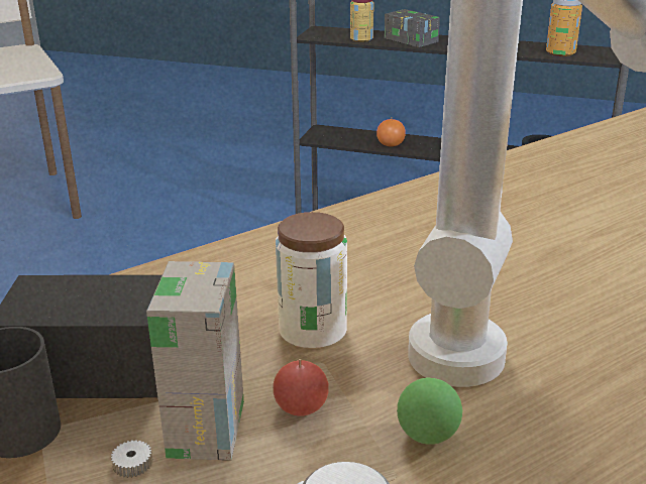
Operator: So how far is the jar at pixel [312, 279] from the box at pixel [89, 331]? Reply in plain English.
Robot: 25.1 centimetres
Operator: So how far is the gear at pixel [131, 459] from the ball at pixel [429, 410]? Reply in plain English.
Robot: 29.8 centimetres
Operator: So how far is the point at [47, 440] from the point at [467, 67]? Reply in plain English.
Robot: 56.5 centimetres
